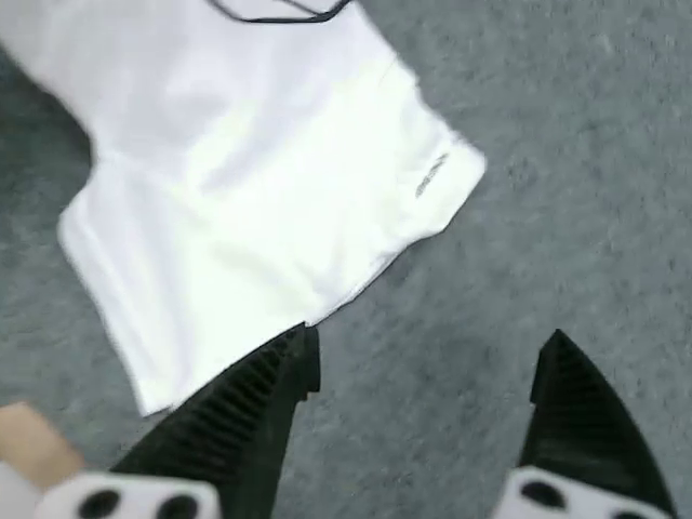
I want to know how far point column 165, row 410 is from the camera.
~25.6 cm
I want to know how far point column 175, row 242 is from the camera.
~24.9 cm
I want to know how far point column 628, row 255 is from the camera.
~36.6 cm
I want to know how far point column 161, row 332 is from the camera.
~25.1 cm
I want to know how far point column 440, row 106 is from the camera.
~29.4 cm
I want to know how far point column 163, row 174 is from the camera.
~24.3 cm
